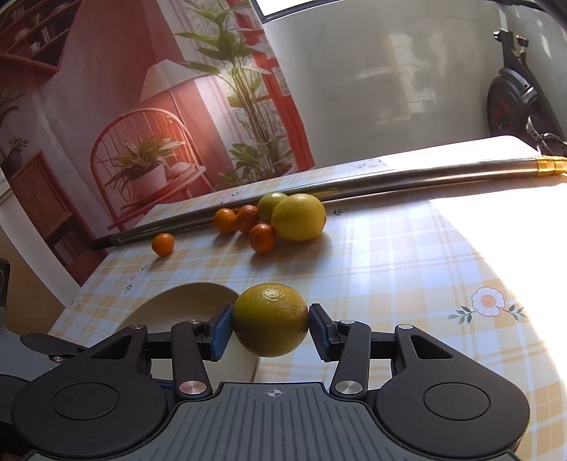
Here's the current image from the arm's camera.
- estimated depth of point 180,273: 37 cm.
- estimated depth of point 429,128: 112 cm.
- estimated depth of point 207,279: 33 cm.
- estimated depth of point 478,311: 16 cm.
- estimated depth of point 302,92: 119 cm.
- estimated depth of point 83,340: 32 cm.
